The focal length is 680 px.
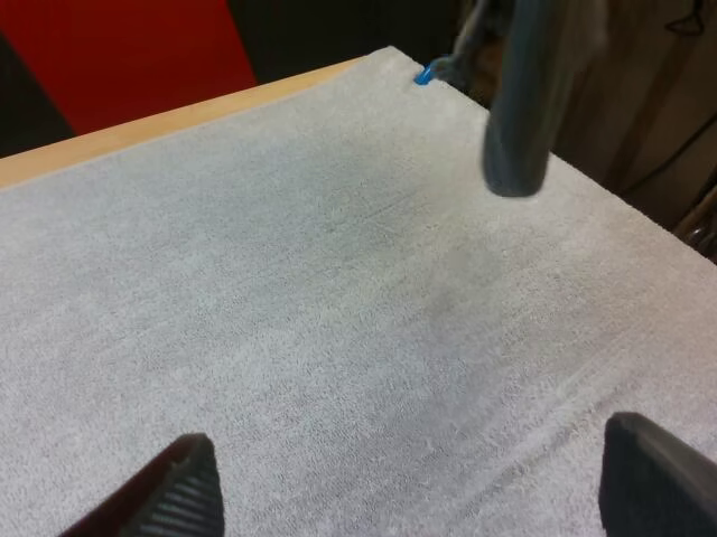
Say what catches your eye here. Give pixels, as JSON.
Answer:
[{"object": "towel", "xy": [519, 105]}]

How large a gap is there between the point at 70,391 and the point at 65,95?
22.16 inches

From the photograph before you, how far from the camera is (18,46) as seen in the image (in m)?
0.764

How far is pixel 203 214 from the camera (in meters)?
0.531

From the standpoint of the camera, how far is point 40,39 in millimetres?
774

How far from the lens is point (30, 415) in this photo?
0.390 m

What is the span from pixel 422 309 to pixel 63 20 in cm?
57.8

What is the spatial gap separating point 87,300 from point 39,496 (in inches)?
5.60

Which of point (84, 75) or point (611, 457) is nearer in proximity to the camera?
point (611, 457)

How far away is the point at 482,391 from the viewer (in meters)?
0.427

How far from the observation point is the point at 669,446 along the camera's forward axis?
84 mm

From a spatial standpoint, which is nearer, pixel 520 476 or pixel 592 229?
pixel 520 476

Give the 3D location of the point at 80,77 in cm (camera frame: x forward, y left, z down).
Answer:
(83.9, 35.7, -24.8)

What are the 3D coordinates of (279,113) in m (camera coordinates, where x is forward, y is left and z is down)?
(0.650, 0.089, -0.159)

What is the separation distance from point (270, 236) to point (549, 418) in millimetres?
242

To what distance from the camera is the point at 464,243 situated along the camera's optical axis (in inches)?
20.85

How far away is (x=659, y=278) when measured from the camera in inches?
20.48
